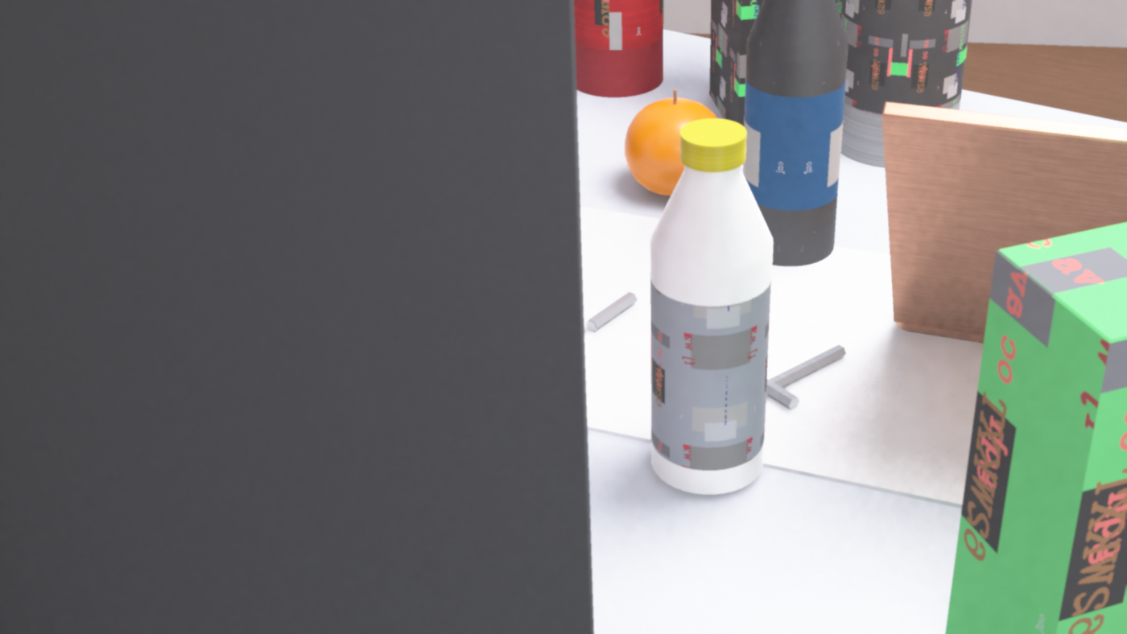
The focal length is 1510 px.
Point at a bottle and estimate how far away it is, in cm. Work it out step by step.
Position in the image: (710, 319)
Endpoints: (711, 118), (711, 494)
Size in pixels = 494 - 118 = 376 px
Actual size ~ 19.1 cm
Depth = focal length * actual size / size in pixels = 1510 * 19.1 / 376 = 76.7 cm
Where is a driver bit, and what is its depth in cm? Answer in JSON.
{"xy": [611, 311], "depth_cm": 89.6}
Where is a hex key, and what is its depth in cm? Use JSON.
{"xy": [799, 374], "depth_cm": 83.5}
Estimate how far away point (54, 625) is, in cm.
51.1
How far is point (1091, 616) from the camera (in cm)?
57.2
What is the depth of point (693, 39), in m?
1.29
